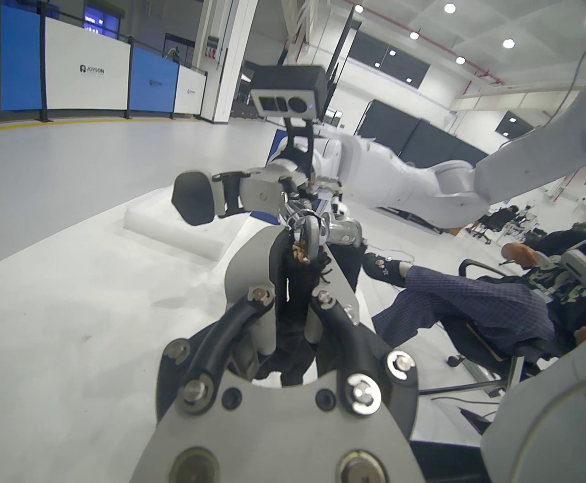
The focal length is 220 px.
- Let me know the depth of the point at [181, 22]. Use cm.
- Approximately 460.7 centimetres.
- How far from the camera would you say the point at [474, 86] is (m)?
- Its depth is about 5.673 metres.
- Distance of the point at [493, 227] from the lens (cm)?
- Somewhere near 484.4 centimetres.
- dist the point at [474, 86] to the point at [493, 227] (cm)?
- I get 422.8 centimetres.
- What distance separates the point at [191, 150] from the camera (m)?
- 3.305 metres.
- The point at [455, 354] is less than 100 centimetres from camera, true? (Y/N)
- N
